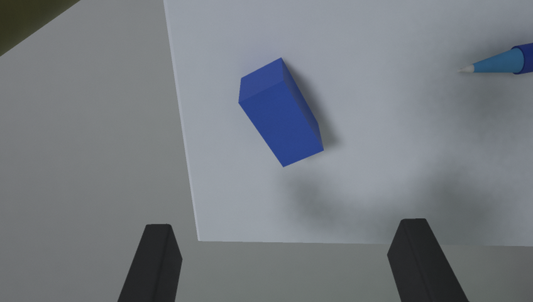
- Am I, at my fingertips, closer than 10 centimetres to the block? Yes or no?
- Yes.
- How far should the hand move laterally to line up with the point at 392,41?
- 5.2 centimetres to the right.
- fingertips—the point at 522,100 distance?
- 14.9 centimetres.
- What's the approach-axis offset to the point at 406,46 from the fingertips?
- 8.4 centimetres.
